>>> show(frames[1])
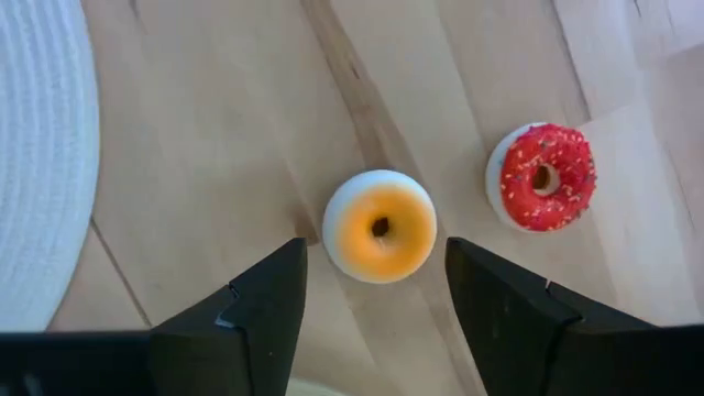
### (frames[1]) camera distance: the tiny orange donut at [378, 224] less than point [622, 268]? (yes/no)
Yes

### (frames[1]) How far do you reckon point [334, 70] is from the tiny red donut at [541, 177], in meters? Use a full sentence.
The Euclidean distance from point [334, 70] to the tiny red donut at [541, 177] measures 0.103 metres.

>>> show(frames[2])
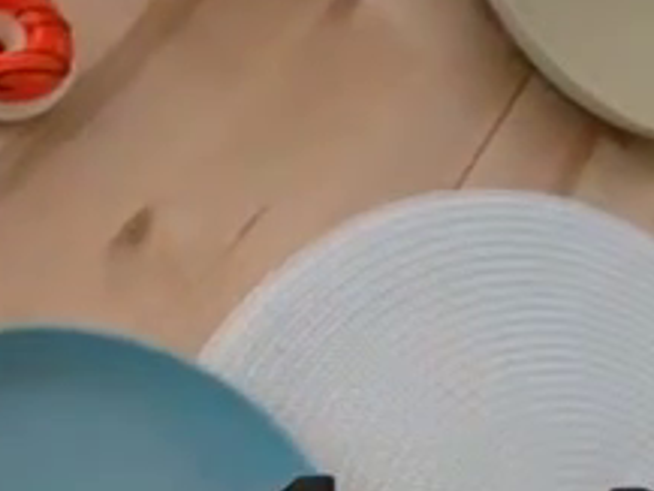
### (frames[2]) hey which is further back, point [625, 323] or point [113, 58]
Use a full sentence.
Between point [625, 323] and point [113, 58], the object deeper in the scene is point [625, 323].

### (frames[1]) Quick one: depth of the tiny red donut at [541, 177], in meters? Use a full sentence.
Along the camera's viewing axis, the tiny red donut at [541, 177] is 0.158 metres out.

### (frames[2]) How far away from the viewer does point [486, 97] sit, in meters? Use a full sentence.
The range from the camera to point [486, 97] is 0.438 metres.

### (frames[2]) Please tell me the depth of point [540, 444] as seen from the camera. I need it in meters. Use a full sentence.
Looking through the camera, point [540, 444] is about 0.378 metres away.

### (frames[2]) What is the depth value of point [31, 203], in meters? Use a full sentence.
In camera coordinates, point [31, 203] has a depth of 0.325 metres.

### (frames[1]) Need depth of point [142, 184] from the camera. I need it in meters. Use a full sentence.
The image puts point [142, 184] at a depth of 0.150 metres.

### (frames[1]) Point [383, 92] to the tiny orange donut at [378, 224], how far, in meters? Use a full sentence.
Measured in 3D, the distance from point [383, 92] to the tiny orange donut at [378, 224] is 0.058 metres.

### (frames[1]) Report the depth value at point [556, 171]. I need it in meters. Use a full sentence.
The z-distance from the camera to point [556, 171] is 0.155 metres.

